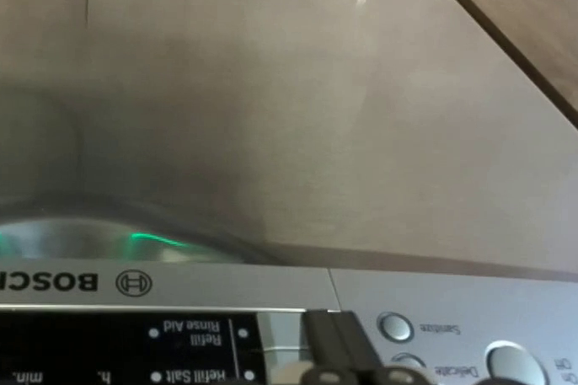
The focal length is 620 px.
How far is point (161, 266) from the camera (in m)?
0.209
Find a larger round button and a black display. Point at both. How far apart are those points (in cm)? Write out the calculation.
Larger round button: at (511, 361), depth ≈ 21.4 cm
Black display: at (5, 382), depth ≈ 17.3 cm
Difference across the image ≈ 16.0 cm
Depth difference = 21.4 − 17.3 = 4.1 cm
Distance = √(difference across the image² + depth difference²) = √(16.0² + 4.1²) = 16.5 cm
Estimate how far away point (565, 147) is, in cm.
34.8
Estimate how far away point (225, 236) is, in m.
0.247
